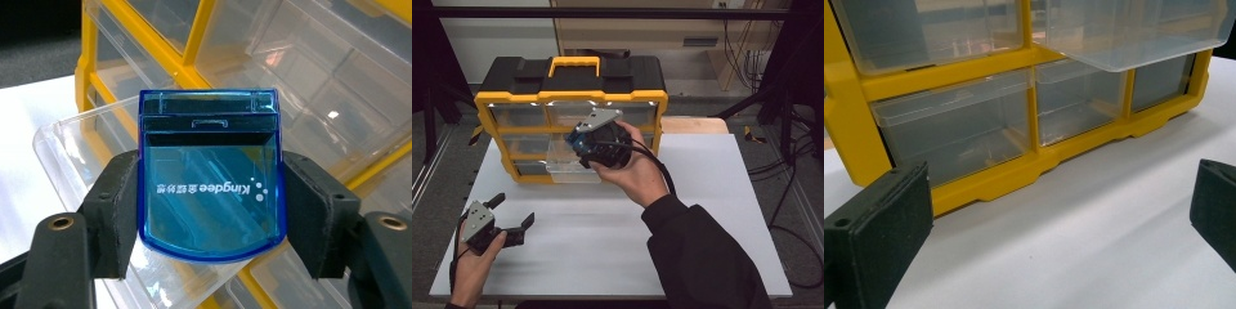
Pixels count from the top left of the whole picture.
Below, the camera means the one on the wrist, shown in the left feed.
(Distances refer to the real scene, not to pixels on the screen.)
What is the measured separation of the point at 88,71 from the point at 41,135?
0.571ft

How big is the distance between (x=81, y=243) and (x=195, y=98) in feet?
0.174

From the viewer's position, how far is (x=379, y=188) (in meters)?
0.130

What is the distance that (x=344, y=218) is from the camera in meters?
0.071

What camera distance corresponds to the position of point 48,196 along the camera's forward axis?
31.4 cm

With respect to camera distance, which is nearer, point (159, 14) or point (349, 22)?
point (349, 22)

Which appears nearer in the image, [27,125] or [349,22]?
[349,22]

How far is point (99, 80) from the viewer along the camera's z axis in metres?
0.288

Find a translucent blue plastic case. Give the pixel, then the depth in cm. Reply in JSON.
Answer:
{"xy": [209, 187], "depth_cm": 8.6}

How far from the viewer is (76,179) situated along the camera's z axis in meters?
0.134

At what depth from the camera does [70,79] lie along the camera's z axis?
0.432m

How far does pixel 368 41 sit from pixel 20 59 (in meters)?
1.378

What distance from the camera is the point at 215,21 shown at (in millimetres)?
161

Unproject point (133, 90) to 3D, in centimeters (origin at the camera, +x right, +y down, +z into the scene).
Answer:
(-6.6, -5.8, 24.9)

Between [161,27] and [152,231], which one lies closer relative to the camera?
[152,231]

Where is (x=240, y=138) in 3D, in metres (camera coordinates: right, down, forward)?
(0.010, -0.005, 0.088)

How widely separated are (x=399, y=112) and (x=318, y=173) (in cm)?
5.5

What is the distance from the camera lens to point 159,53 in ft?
0.638
